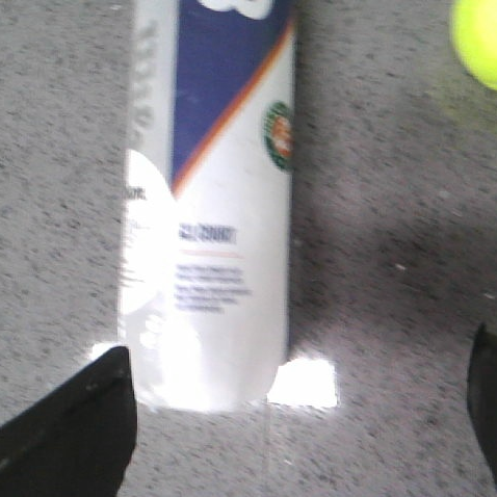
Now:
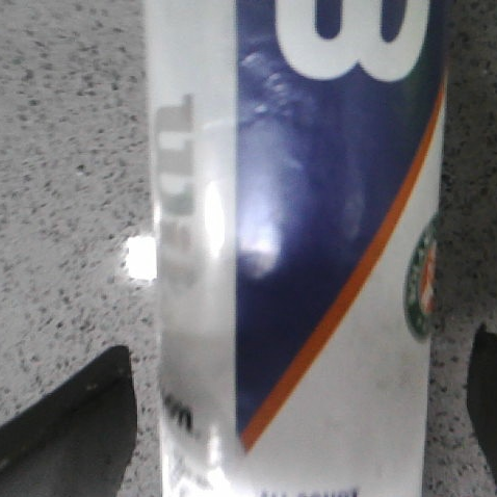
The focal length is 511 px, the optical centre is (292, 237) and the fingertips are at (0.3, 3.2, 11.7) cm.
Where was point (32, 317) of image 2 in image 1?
[38, 218]
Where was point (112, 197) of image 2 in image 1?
[103, 136]
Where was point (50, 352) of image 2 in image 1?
[47, 244]
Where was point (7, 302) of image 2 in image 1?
[23, 208]
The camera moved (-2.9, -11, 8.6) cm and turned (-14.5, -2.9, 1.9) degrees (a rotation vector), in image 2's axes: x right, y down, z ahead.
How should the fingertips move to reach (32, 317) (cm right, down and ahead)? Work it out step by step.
Same point in image 1: (38, 218)
Lens distortion: small
Without the rotation = (38, 218) rotated by (14.5, 2.9, -1.9) degrees = (58, 95)
Disparity in y = 95 - 317 = -222 px
Pixels from centre = 95 - 237 = -142 px
Depth = (focal length · move down - pixels from centre · move ahead) / disparity = (511 · (-11) - (-142) · 8.6) / (-222) = (-5621 - (-1221.2)) / (-222) = -4399.8 / (-222) = 19.8 cm
Right of the camera ≈ -9.9 cm
Down from the camera ≈ 3.1 cm
Offset = (right, down, depth) - fingertips = (-9.9, 3.1, 19.8) - (0.3, 3.2, 11.7) = (-10.2, -0.1, 8.1) cm
If I closed now, would that point be between the fingertips? no
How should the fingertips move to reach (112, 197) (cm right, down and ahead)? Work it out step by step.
Same point in image 1: (103, 136)
Lens distortion: small
Without the rotation = (103, 136) rotated by (14.5, 2.9, -1.9) degrees = (112, 1)
Disparity in y = 1 - 197 = -196 px
Pixels from centre = 1 - 237 = -236 px
Depth = (focal length · move down - pixels from centre · move ahead) / disparity = (511 · (-11) - (-236) · 8.6) / (-196) = (-5621 - (-2029.6)) / (-196) = -3591.4 / (-196) = 18.3 cm
Right of the camera = (x - centre x) · depth / focal length = (112 - 292) · 18.3 / 511 = -6.4 cm
Down from the camera = (y - centre y) · depth / focal length = (197 - 237) · 18.3 / 511 = -1.4 cm
Offset = (right, down, depth) - fingertips = (-6.4, -1.4, 18.3) - (0.3, 3.2, 11.7) = (-6.7, -4.6, 6.6) cm
If I closed now, would that point be between the fingertips? no
